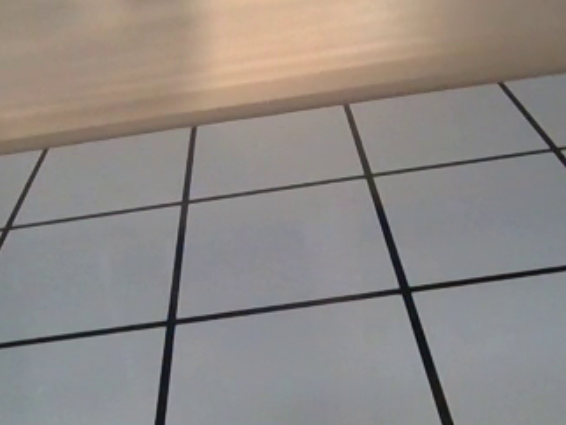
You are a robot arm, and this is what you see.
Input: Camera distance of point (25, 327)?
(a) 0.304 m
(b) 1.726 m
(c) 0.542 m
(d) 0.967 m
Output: a
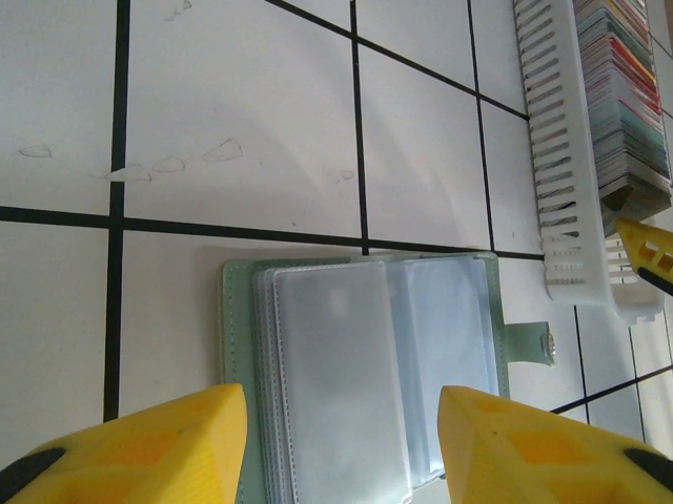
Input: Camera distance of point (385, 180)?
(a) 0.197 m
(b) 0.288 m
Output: a
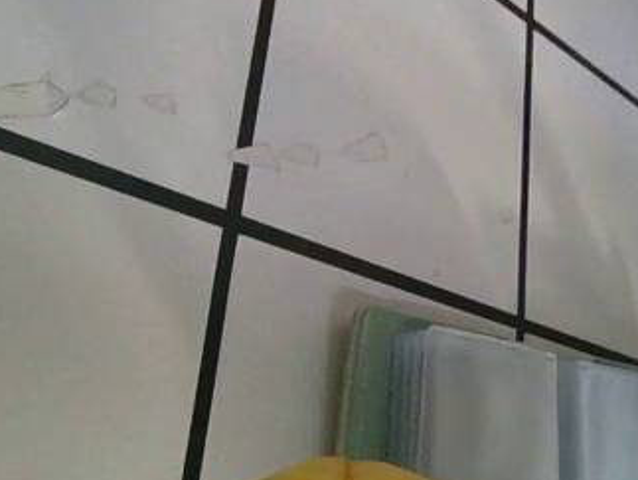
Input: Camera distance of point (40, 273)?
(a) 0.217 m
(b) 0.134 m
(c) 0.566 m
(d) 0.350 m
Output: b
